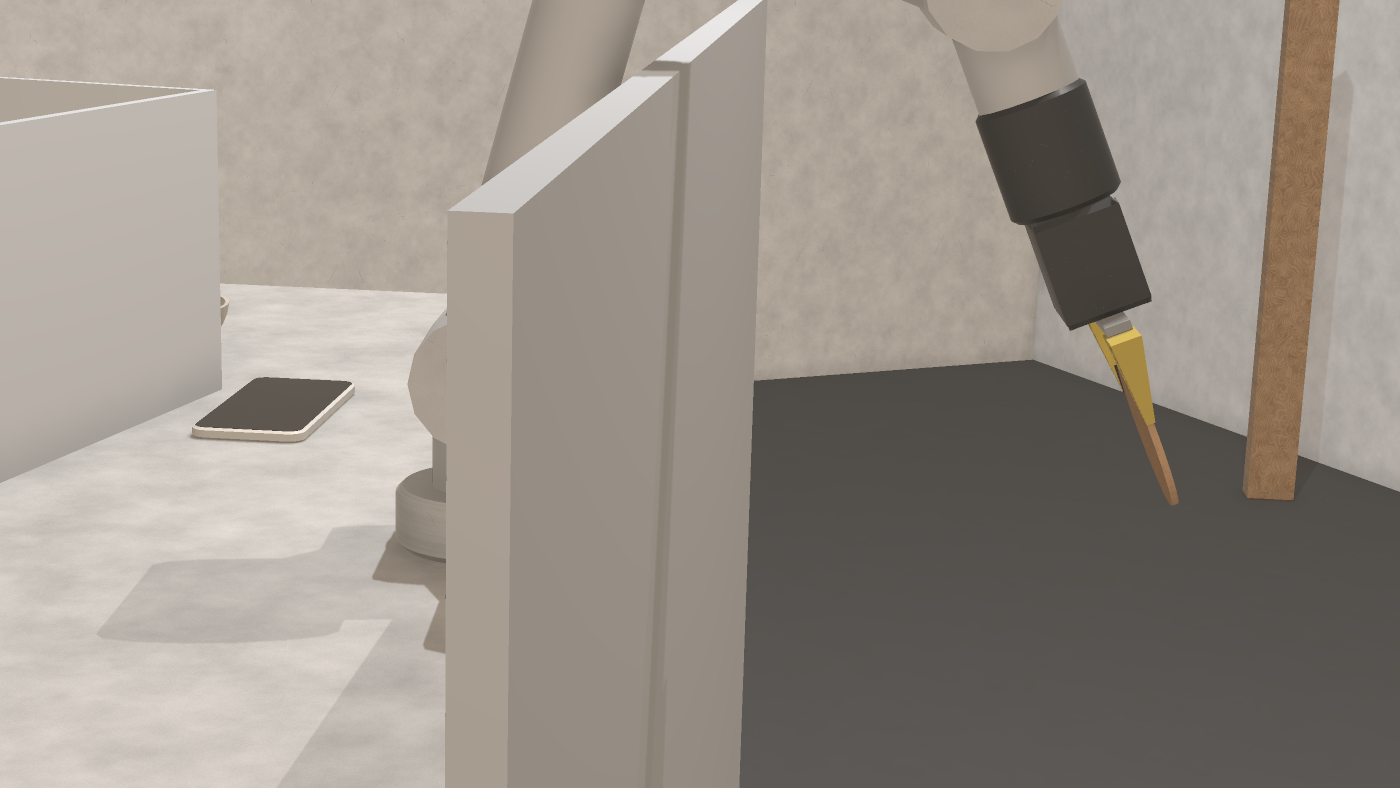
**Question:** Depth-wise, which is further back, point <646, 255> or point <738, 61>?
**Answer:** point <738, 61>

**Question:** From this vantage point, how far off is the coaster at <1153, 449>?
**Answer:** about 1.25 metres

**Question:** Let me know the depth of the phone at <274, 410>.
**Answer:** about 1.56 metres

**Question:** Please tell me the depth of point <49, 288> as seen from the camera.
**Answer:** about 1.42 metres

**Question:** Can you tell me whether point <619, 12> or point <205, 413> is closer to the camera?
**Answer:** point <619, 12>

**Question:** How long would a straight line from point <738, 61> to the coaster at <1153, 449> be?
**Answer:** about 0.53 metres

